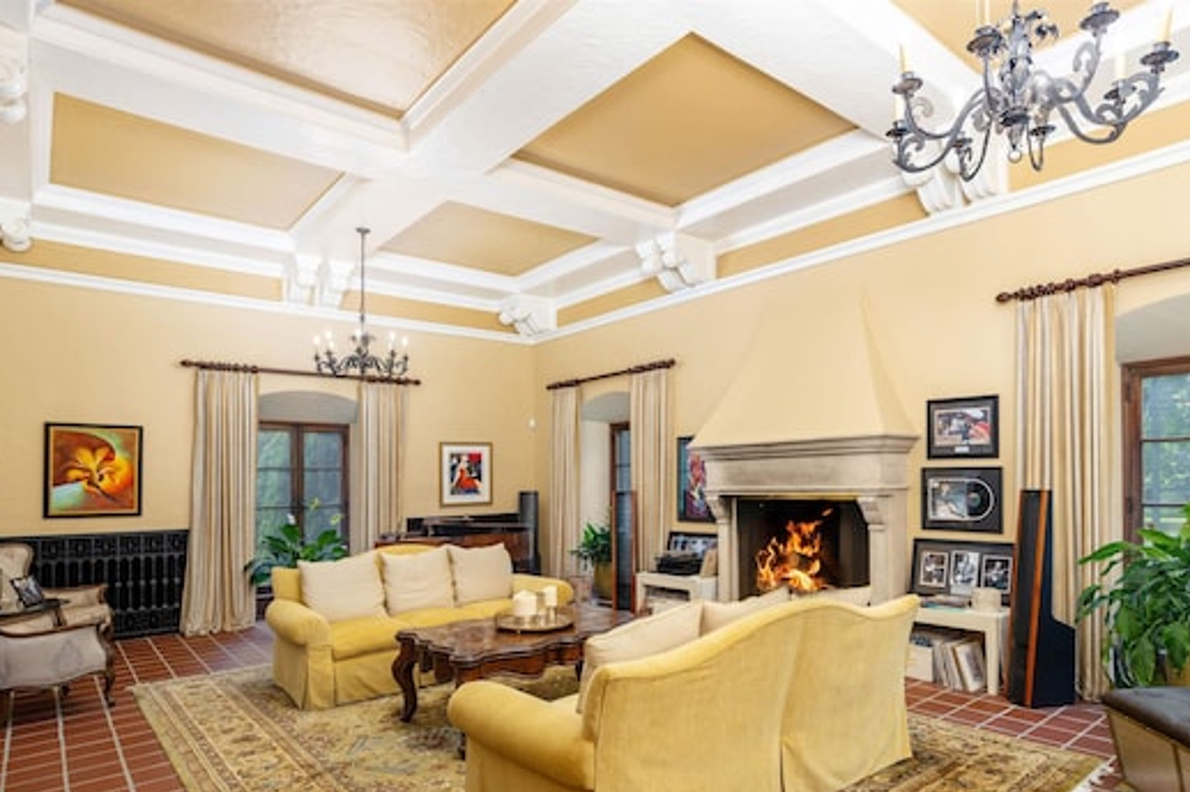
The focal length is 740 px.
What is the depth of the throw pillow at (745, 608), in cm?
295.2
